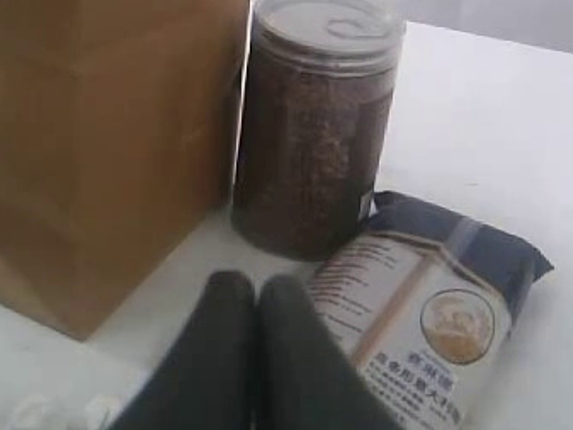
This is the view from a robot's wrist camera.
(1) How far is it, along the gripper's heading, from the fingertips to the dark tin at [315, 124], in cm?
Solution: 26.6cm
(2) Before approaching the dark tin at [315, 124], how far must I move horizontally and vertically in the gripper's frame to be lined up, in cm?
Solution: right 3.1cm, down 7.1cm
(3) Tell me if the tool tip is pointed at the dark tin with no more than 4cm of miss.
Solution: no
